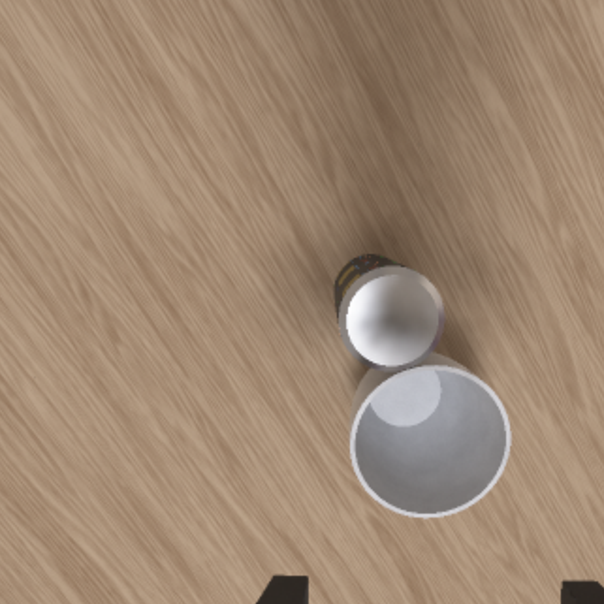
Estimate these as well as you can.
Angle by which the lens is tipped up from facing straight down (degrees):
8
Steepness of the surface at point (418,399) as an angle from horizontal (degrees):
0
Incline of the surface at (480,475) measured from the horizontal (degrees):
88
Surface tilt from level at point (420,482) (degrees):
85
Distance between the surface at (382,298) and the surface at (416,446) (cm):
16.4
